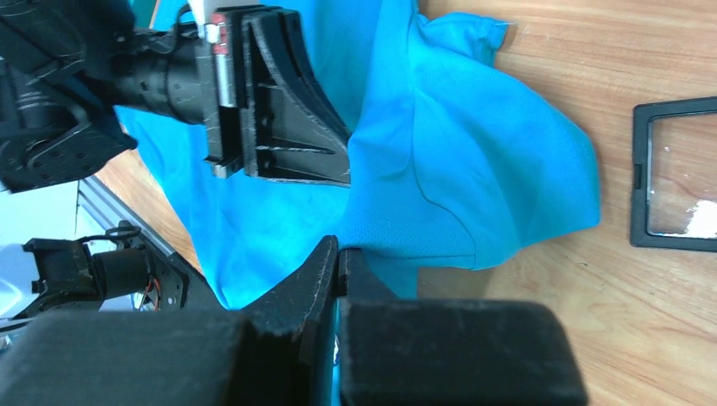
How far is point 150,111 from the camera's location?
242mm

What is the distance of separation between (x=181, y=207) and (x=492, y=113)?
37.6cm

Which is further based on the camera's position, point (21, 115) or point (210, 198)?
point (210, 198)

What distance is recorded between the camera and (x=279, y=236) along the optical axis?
1.130 feet

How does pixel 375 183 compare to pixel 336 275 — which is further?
pixel 375 183

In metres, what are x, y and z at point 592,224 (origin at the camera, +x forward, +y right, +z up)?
(0.188, 0.124, -0.012)

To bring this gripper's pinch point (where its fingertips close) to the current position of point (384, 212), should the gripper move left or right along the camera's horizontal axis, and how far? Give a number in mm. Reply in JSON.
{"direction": "right", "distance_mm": 19}

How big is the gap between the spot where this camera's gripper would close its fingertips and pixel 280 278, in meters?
0.21

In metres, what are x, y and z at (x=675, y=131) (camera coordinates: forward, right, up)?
(0.173, 0.155, 0.034)

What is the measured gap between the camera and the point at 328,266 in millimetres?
109

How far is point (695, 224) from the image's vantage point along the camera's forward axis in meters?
0.17

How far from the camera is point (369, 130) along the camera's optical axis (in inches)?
8.00

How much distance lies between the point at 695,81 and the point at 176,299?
51.9 cm

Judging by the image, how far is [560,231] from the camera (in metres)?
0.20

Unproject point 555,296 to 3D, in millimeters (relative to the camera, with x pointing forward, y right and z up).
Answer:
(209, 116, -55)

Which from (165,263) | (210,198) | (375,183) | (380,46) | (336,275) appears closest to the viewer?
(336,275)

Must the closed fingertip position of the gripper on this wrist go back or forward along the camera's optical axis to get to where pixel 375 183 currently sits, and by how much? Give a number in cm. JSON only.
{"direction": "forward", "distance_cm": 2.1}

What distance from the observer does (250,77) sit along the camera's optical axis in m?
0.20

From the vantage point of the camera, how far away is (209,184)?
1.358 ft

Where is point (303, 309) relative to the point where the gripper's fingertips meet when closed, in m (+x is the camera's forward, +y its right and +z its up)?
(-0.072, -0.005, -0.005)

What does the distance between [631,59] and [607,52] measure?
1.2 centimetres

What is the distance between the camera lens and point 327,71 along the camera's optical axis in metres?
0.30

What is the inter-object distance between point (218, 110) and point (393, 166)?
0.353 feet

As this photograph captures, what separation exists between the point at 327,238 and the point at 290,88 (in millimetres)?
107

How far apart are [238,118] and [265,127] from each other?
17 mm

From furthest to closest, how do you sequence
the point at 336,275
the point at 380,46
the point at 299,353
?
the point at 380,46 > the point at 336,275 > the point at 299,353
